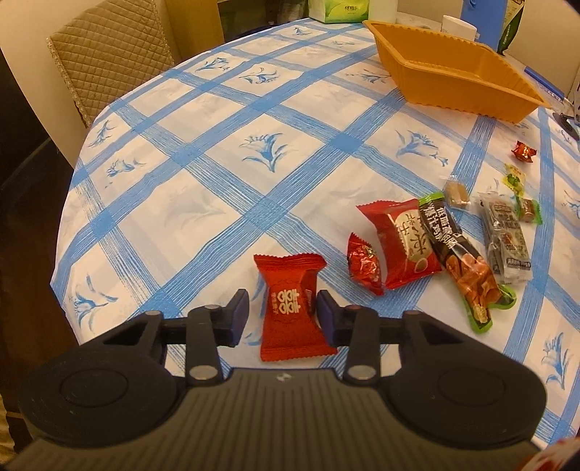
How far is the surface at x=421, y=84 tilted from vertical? 18 deg
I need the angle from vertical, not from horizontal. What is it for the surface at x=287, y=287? 83 deg
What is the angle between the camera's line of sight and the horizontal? 59 deg
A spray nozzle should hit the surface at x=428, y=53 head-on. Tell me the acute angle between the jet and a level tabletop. 15 deg
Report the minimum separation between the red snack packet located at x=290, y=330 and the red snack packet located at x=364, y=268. 0.02 m
